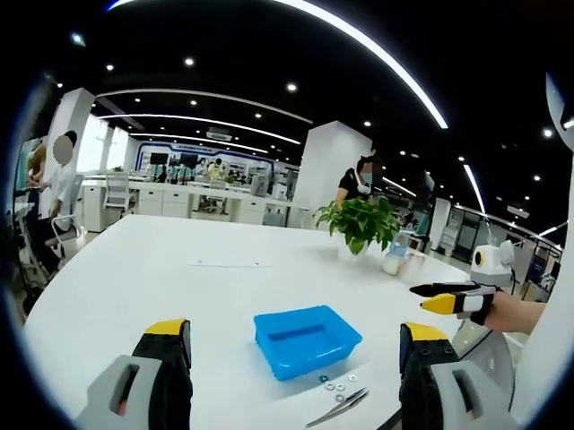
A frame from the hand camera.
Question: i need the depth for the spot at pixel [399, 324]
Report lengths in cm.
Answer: Somewhere near 42.2 cm.

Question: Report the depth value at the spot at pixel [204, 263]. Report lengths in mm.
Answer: 542 mm.

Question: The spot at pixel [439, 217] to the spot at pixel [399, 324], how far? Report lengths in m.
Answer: Looks like 5.715 m.

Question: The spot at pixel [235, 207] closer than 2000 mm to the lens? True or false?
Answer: false

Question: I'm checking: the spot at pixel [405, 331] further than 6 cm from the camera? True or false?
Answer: true

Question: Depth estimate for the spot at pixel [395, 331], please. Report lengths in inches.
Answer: About 15.5 in.

